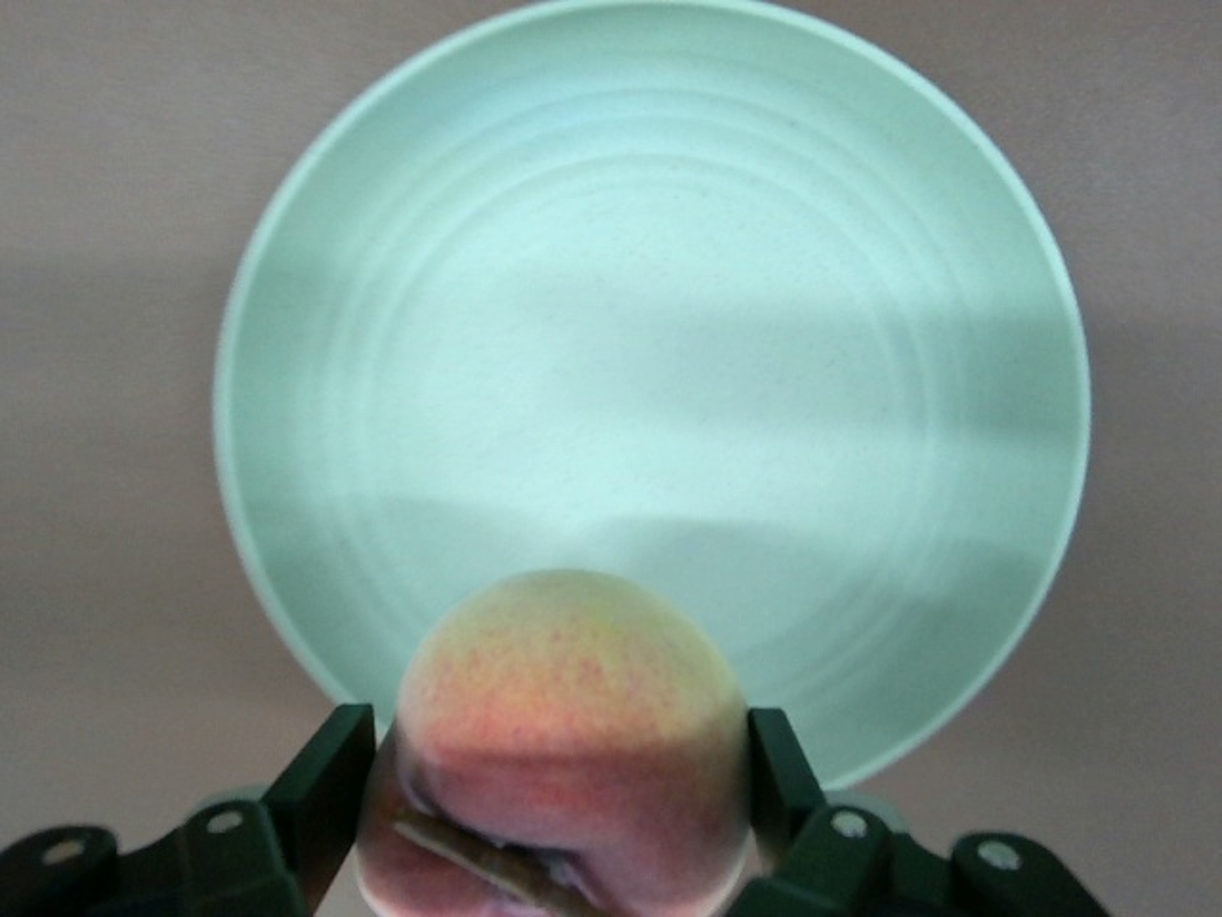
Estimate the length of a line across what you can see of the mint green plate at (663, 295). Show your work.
Real size: about 21.8 cm
Edges: (228, 312), (1086, 436)
Size in the image = sqrt((1086 - 228)^2 + (436 - 312)^2) = 867 px
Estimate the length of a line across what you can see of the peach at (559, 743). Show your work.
Real size: about 6.7 cm
Edges: (384, 743), (745, 743)
Size in the image = 745 - 384 = 361 px
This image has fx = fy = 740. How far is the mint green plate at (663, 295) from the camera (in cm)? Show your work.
Depth = focal length * real size / size in the image = 740 * 21.8 / 867 = 18.6 cm
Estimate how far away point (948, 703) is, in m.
0.207
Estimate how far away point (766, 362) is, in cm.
20.4
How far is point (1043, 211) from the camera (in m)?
0.194
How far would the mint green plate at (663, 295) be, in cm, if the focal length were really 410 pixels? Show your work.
Depth = focal length * real size / size in the image = 410 * 21.8 / 867 = 10.3 cm
